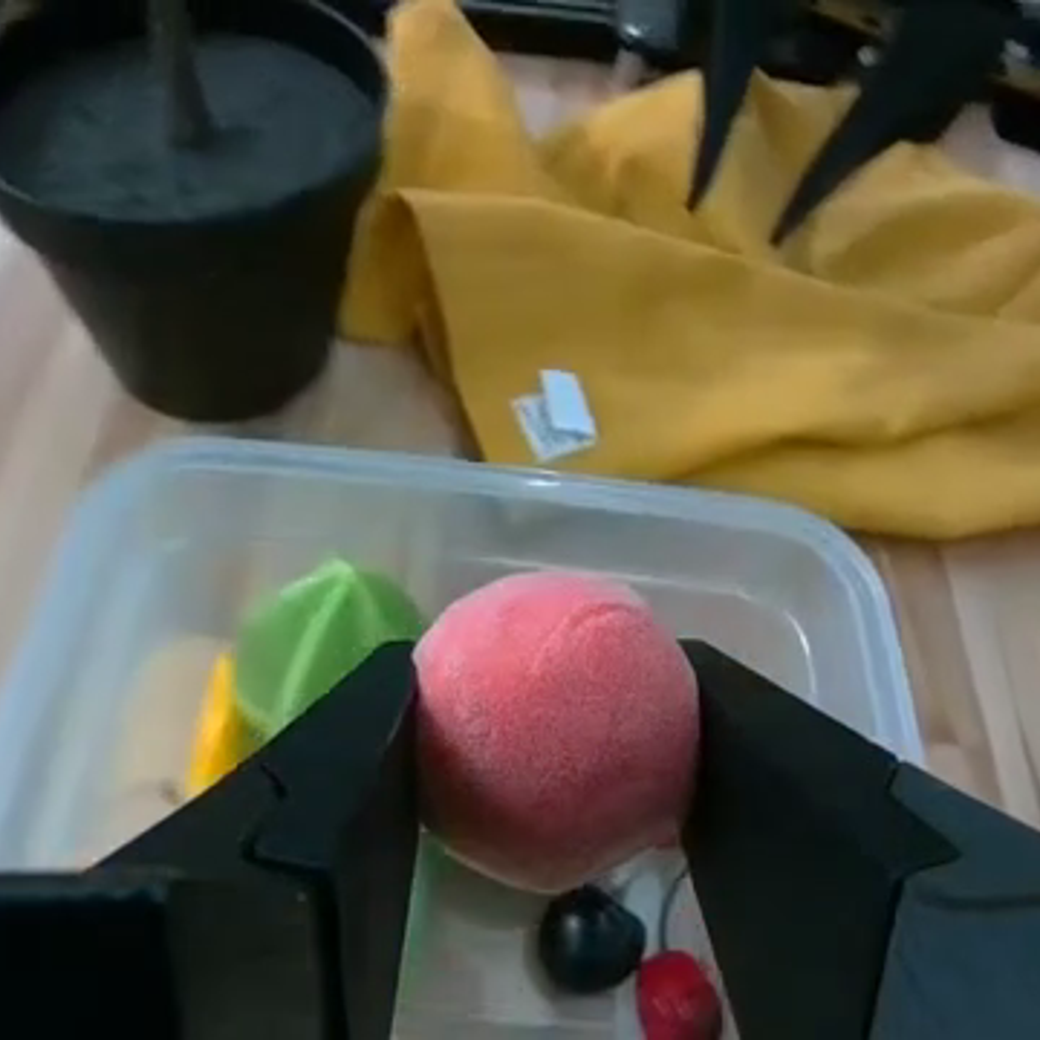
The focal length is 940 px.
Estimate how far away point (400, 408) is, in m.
0.327
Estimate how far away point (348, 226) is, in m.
0.272
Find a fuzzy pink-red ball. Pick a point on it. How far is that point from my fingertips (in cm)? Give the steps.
Where the fingertips would meet: at (561, 693), depth ≈ 11.0 cm
Fuzzy pink-red ball: at (553, 717), depth ≈ 8.6 cm
Ahead = object depth - fingertip depth = 8.6 - 11.0 = -2.4 cm
Right of the fingertips ≈ -0.3 cm
Down from the fingertips ≈ -0.2 cm
Distance = √(ahead² + right² + down²) = √((-2.4)² + (-0.3)² + (-0.2)²) = 2.4 cm
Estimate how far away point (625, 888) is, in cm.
23.7
